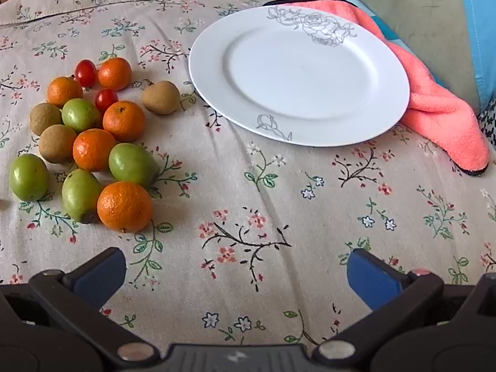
Working up from the photo's lower edge, would the green fruit at column 80, row 194 be met later than the brown fruit at column 160, row 98? -> No.
Suppose I mirror this picture across its horizontal axis. Would the pink cloth at column 442, row 119 then appear on the left or right? -> Right.
If the robot shifts sideways to the camera's left, does it go toward or away from the green fruit at column 80, row 194? -> Toward.
If the brown fruit at column 160, row 98 got shoved away from the green fruit at column 80, row 194, would it move to the right from the camera's view? -> Yes.
Is a leftward sweep from the image centre the one that risks meeting the brown fruit at column 160, row 98? -> Yes.
